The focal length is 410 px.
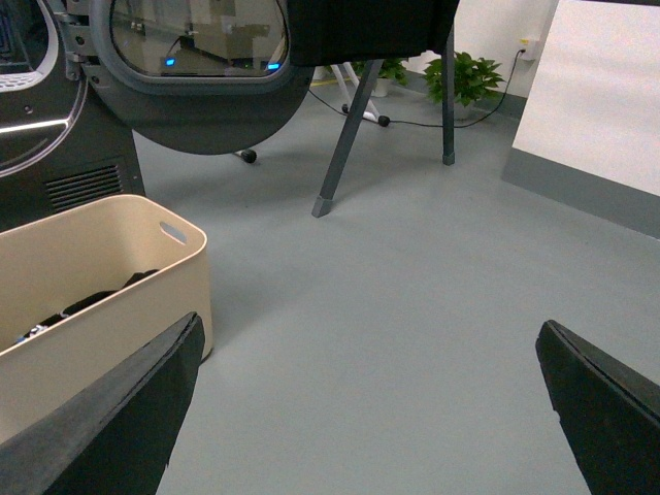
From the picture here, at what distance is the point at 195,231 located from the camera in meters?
0.664

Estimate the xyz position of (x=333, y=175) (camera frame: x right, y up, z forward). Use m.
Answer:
(0.012, 0.236, 1.253)

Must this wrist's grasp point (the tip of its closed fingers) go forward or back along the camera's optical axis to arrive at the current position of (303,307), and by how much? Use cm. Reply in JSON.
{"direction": "forward", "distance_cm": 77.9}

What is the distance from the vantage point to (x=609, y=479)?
0.256 feet

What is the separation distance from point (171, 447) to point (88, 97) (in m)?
0.997

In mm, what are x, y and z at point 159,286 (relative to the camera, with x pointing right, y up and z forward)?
(-240, -46, 579)

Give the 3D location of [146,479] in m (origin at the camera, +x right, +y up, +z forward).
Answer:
(-0.035, -0.043, 0.078)

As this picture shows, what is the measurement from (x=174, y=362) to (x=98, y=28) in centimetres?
92.9

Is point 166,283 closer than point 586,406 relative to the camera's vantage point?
No

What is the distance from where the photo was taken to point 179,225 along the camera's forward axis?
69.2 cm

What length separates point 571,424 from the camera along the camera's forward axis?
0.087m

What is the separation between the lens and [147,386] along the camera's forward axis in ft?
0.244

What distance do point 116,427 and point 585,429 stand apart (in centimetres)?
8.9

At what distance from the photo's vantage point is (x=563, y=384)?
3.53 inches

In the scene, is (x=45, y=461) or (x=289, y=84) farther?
(x=289, y=84)

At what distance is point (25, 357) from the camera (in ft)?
1.547

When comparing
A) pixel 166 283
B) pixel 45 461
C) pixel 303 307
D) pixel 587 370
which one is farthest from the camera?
pixel 303 307

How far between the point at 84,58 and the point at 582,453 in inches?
40.09

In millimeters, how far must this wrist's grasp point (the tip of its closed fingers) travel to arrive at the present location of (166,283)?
543

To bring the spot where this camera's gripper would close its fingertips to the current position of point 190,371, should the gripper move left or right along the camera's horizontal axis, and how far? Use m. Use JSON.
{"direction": "left", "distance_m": 0.042}

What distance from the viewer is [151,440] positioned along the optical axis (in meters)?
0.077

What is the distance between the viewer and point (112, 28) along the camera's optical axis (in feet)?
2.745

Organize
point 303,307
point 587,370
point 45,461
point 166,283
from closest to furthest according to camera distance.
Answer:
point 45,461 → point 587,370 → point 166,283 → point 303,307

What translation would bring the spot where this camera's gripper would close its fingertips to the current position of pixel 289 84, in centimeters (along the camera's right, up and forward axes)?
(-10.9, 43.1, 89.8)

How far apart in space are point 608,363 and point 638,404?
0.46 inches

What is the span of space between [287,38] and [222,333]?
713 millimetres
